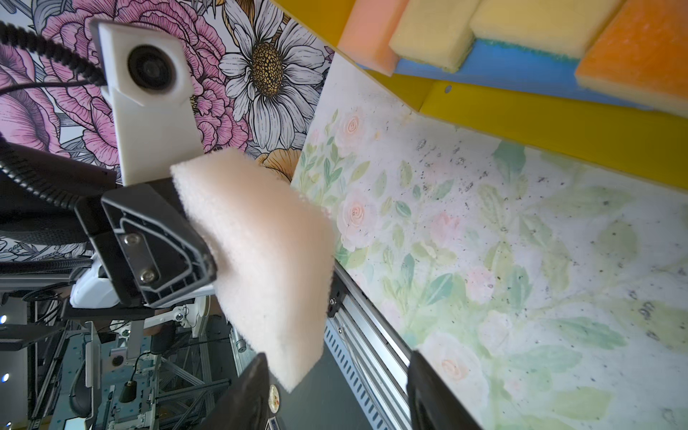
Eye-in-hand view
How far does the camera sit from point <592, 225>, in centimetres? Around 21.8 cm.
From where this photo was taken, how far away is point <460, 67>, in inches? Roughly 7.0 in from the viewpoint.
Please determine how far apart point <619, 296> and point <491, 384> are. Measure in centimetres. ~13.9 cm
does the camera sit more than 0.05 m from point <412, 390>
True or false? True.
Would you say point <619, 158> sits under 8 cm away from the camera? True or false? False.
